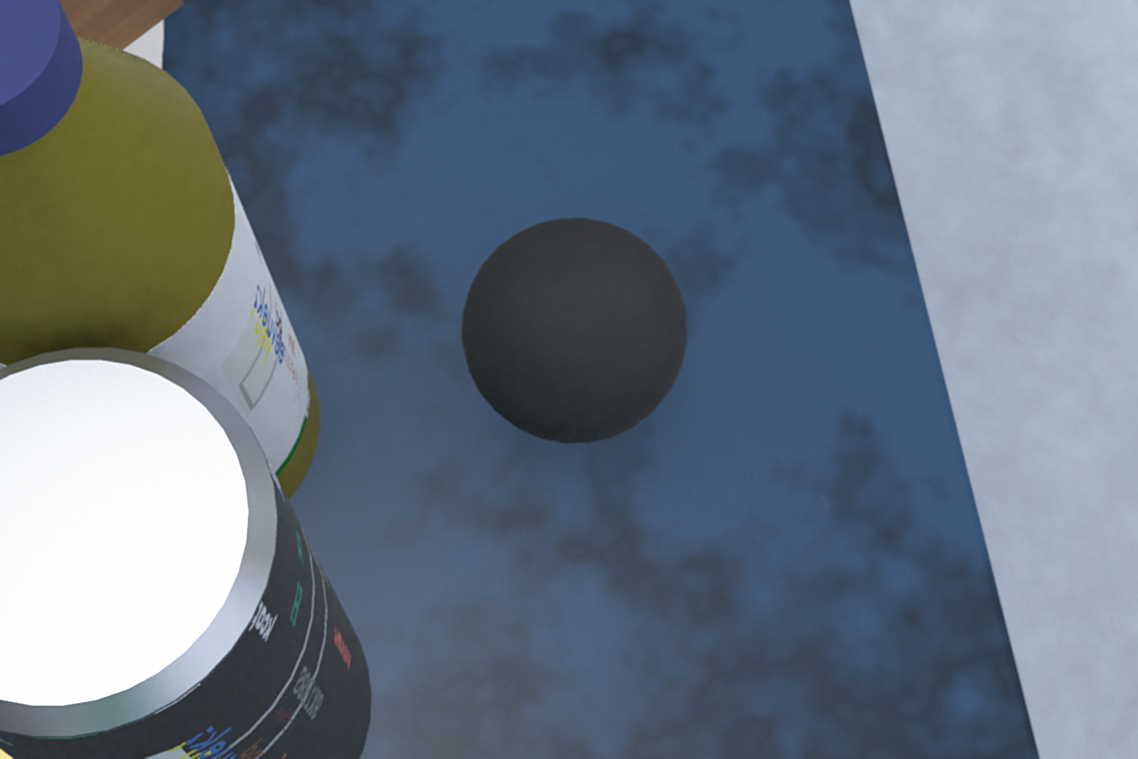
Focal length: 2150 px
(1) Checking: how far is the ball at (574,330) from the spot at pixel (330,3) (centimeters)? Round it. Spell it out.
Solution: thirteen centimetres
(2) Find the real distance, not the image one, between the spot at pixel (95,381) and the spot at pixel (634,395). Use centimeters. Round it. Spell it out.
Solution: thirteen centimetres
(3) For this photo, is the spot at pixel (95,381) or the ball at (574,330) closer to the camera?
Solution: the spot at pixel (95,381)
(4) Measured from the camera, is the spot at pixel (330,3) farther than the spot at pixel (112,181)? Answer yes or no.
Solution: yes
(5) Looking at this photo, what's the depth of the spot at pixel (550,381) (centimeters)? Round it. Spell it out.
Solution: forty-four centimetres
(6) Give me the range from the camera to the spot at pixel (634,395). Use centimeters. Round it. Spell it out.
Solution: forty-four centimetres
(7) Say the depth of the spot at pixel (112,355). Use centimeters. Round it. Spell it out.
Solution: thirty-six centimetres
